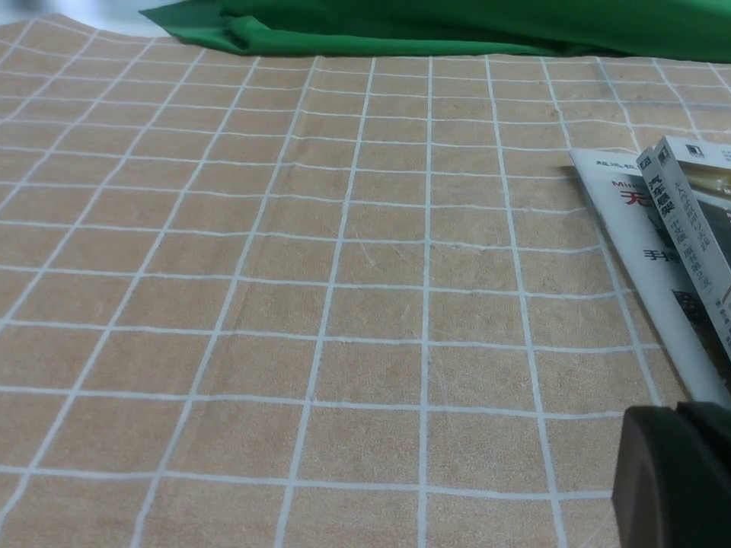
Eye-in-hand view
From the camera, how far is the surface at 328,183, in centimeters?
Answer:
49.0
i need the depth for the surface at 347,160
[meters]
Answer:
0.519
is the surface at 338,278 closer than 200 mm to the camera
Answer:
Nope
